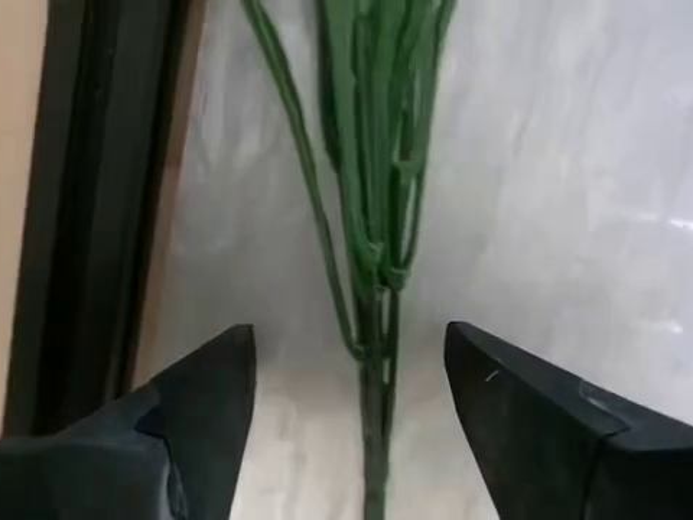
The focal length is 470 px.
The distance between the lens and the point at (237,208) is 0.099 m.
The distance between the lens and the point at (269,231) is 0.100 m.
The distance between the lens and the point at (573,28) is 0.100 m.
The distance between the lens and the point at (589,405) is 0.069 m.
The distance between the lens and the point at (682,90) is 0.104 m.
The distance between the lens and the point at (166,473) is 0.057 m.
